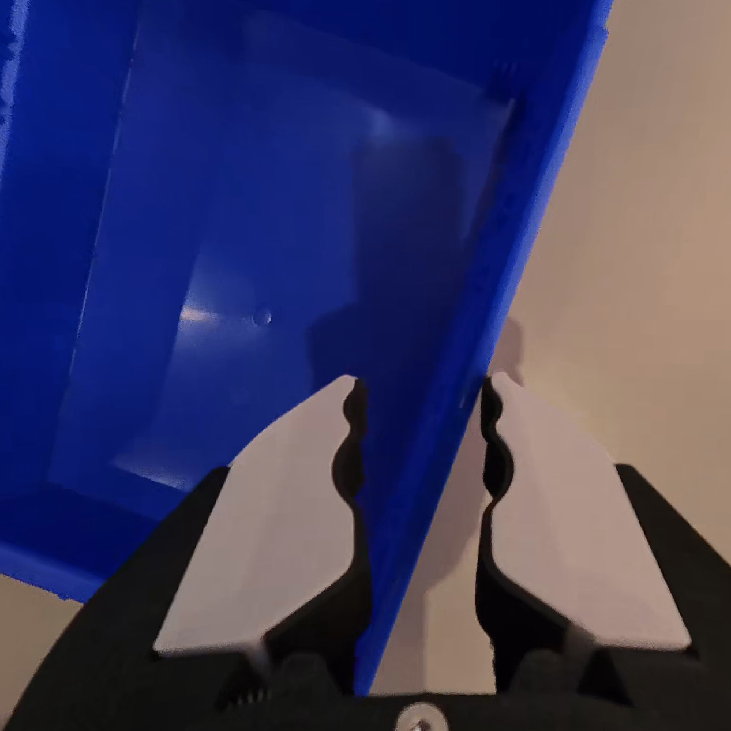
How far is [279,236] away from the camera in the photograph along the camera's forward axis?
24.2 centimetres

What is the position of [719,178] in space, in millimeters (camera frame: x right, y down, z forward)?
(162, -84, 199)

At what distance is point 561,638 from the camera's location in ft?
0.190

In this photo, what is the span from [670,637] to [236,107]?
26.1 cm

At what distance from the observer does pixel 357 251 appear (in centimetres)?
23.4

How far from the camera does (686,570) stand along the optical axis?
6.4 cm

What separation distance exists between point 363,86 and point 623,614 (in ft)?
0.774

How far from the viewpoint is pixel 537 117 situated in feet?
0.529

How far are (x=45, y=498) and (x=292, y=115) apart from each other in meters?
0.233

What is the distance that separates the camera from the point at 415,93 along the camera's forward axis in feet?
0.729

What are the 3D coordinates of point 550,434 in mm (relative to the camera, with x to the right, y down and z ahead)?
(42, 16, 98)

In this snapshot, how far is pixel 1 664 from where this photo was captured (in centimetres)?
30.2

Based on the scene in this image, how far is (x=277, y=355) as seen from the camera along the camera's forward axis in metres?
0.247

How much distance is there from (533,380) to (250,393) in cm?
14.5

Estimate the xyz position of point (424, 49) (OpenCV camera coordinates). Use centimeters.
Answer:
(2.8, -13.2, 21.0)

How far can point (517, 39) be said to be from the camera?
7.01 inches

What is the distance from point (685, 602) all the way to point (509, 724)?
0.034m
